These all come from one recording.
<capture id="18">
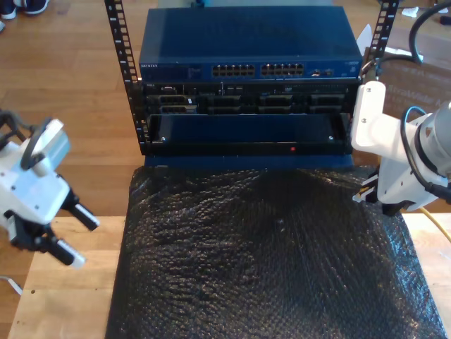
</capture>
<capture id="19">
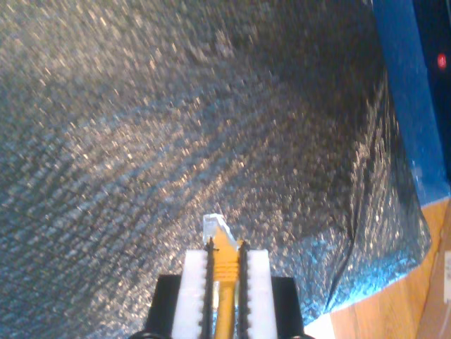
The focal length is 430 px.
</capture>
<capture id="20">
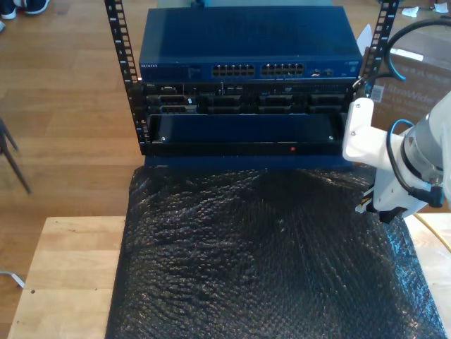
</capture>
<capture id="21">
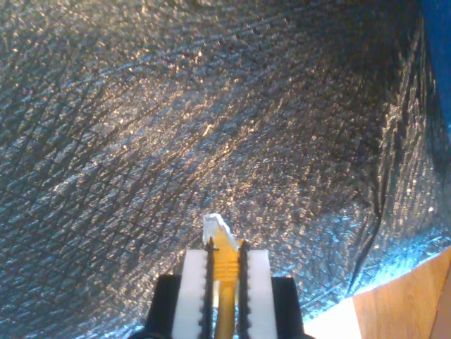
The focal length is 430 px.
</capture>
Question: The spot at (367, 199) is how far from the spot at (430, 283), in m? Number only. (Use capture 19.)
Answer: 1.278

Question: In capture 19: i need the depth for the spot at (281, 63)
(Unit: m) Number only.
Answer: 0.379

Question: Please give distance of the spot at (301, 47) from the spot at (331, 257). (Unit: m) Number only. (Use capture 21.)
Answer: 0.166

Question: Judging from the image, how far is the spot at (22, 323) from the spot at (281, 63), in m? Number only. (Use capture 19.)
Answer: 0.290

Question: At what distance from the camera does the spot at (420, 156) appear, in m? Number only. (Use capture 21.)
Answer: 0.369

